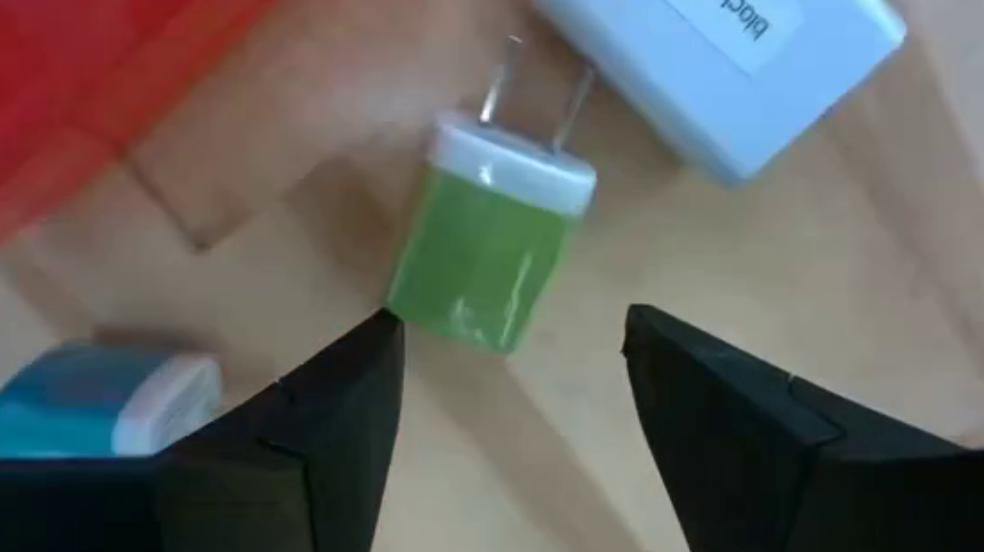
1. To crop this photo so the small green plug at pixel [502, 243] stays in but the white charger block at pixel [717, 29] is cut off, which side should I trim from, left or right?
Right
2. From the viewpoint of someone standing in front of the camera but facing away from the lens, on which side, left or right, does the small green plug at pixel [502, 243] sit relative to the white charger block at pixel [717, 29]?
Left
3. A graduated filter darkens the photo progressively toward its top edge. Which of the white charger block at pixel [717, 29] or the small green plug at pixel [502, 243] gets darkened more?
The white charger block
